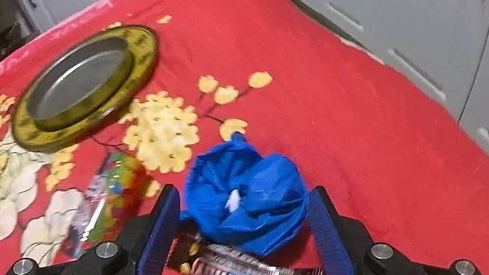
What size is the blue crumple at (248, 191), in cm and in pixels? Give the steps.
Real span ≈ 5.0 cm
Edges: (222, 244), (267, 154)
Span in the image = sqrt((267 - 222)^2 + (244 - 154)^2) = 101 px
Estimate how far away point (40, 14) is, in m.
1.167
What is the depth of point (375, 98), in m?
0.190
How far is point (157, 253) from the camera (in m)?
0.086
